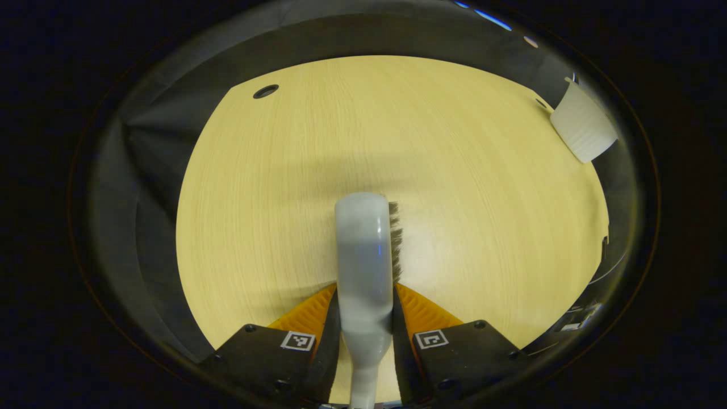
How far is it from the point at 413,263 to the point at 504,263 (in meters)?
0.104

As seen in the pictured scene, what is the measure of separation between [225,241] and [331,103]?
0.224 m

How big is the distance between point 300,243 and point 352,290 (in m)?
0.066

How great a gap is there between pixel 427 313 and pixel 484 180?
0.532ft

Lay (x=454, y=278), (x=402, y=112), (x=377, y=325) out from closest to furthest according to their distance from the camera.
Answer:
(x=377, y=325), (x=454, y=278), (x=402, y=112)

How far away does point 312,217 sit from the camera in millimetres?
152

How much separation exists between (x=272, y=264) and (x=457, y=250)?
6.48 inches

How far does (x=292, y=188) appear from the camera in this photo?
6.32 inches

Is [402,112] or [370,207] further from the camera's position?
[402,112]

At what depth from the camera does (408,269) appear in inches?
5.48

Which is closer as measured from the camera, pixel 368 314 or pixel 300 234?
pixel 368 314

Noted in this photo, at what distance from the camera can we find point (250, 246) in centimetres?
14.4

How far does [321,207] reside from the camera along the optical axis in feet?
0.509

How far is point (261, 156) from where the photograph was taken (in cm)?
17.3

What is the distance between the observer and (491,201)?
158mm

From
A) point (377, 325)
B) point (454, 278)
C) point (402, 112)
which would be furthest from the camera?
point (402, 112)

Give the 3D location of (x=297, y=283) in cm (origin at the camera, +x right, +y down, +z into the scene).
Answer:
(-5.5, 7.3, 13.5)

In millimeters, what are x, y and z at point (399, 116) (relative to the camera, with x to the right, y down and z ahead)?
(44, -124, 191)

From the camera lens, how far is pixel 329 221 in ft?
0.496

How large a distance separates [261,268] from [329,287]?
0.217 feet

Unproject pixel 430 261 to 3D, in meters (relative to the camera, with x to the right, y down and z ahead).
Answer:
(0.057, 0.052, 0.141)

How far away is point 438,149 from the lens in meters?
0.176

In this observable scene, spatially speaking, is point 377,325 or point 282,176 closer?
point 377,325
